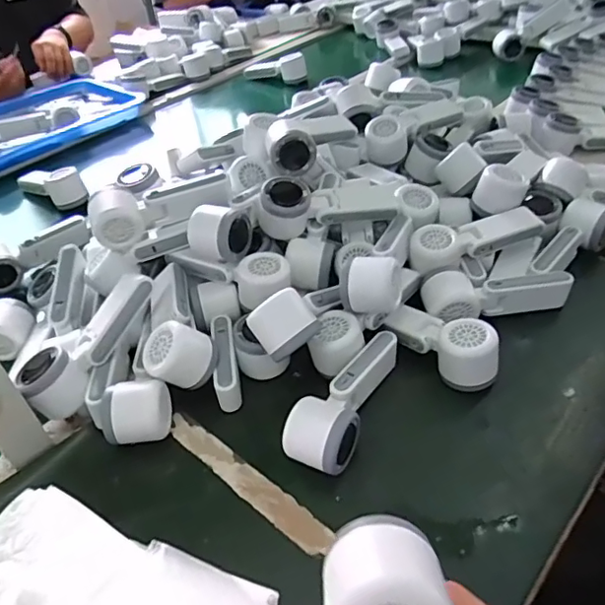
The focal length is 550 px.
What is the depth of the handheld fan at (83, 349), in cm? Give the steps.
Endpoints: (151, 280), (28, 403)
Actual size ≈ 17.9 cm
Size in the image = √((151 − 28)² + (403 − 280)²) = 174 px
Distance = focal length × actual size ÷ size in the image = 550 × 17.9 ÷ 174 = 56.6 cm
